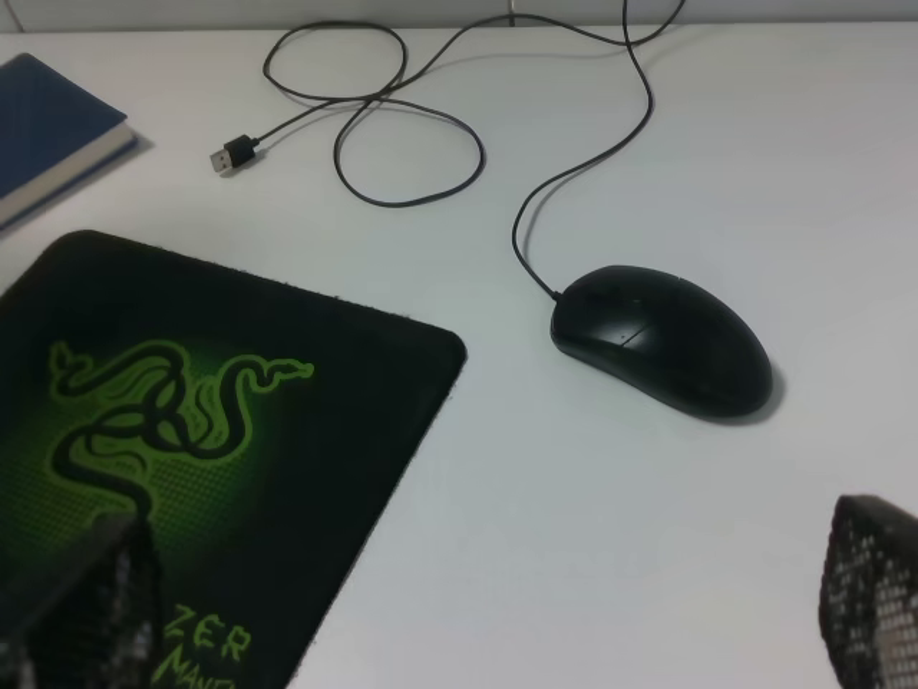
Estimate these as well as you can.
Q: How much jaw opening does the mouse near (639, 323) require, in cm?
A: 5.9 cm
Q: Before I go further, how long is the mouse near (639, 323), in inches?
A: 4.3 in
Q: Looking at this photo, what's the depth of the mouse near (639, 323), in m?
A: 0.420 m
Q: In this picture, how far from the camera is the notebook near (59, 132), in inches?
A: 23.2 in
